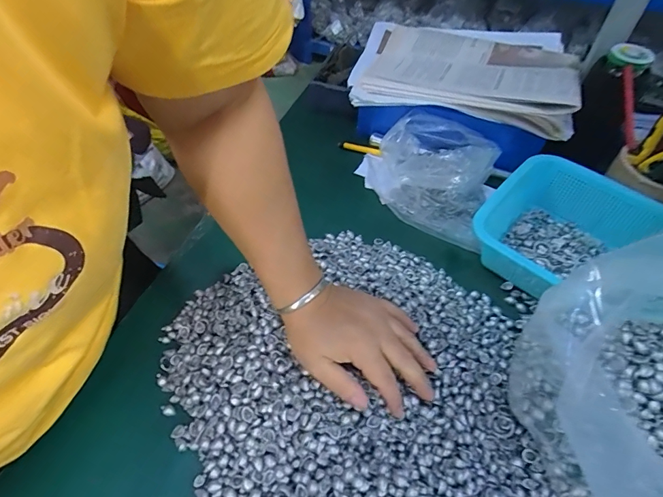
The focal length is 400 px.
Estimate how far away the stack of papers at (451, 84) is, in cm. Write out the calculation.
Edges: (355, 65), (580, 105)
Actual span ≈ 33.8 cm
Span in the image = √((580 − 355)² + (105 − 65)²) = 229 px
Distance from the camera = focal length × actual span / span in the image = 400 × 33.8 / 229 = 59.0 cm
